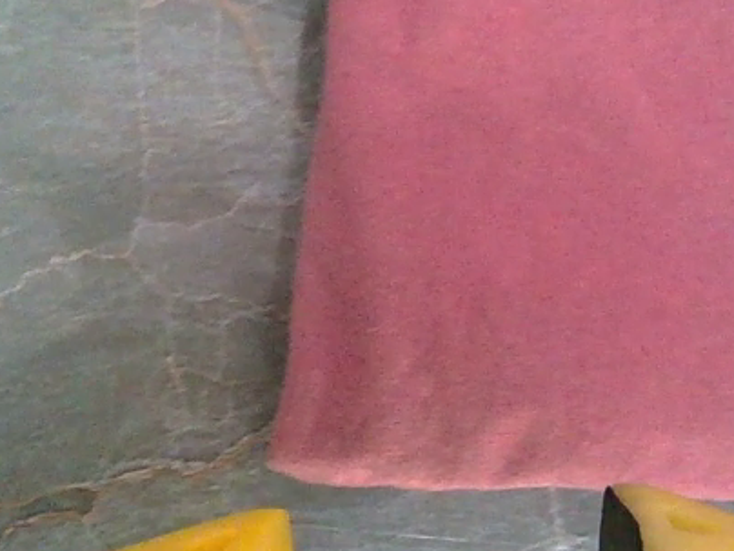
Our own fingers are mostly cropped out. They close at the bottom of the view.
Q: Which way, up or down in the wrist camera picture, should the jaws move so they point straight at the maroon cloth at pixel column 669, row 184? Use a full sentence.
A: Pointing the TCP at the maroon cloth means moving it in the image up.
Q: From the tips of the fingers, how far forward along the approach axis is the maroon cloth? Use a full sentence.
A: In the gripper's forward direction, the gap from the tips to the maroon cloth measures 5.9 centimetres.
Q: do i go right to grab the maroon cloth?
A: yes
